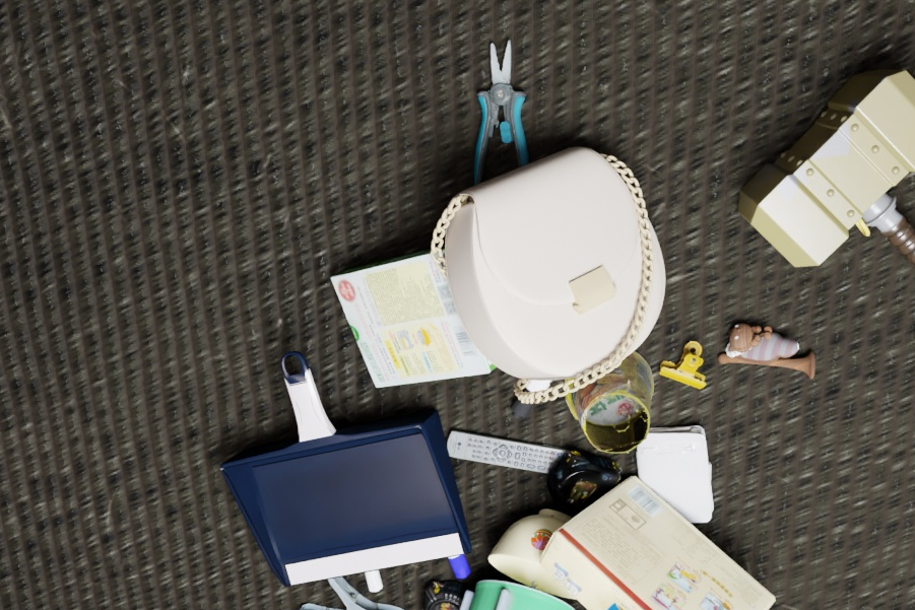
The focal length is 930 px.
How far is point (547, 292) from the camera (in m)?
0.858
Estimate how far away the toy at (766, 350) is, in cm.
99.5
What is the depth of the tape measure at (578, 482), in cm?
104.5
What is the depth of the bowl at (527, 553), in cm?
105.5
